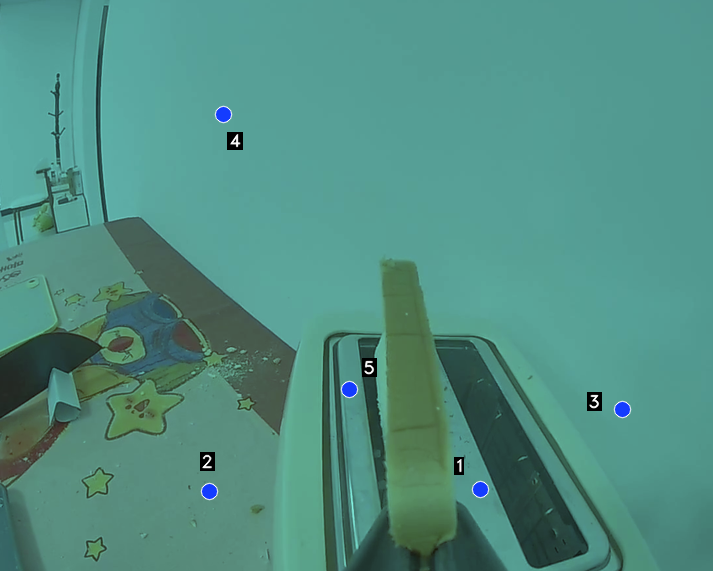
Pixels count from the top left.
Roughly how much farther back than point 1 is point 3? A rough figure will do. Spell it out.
fifty-nine millimetres
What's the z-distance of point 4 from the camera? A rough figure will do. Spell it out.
four hundred fifty millimetres
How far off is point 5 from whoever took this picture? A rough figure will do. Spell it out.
one hundred forty-nine millimetres
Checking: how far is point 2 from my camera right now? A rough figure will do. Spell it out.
two hundred forty-eight millimetres
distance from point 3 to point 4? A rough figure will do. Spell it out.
five hundred fifty-one millimetres
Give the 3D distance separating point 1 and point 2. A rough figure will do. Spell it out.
two hundred forty-three millimetres
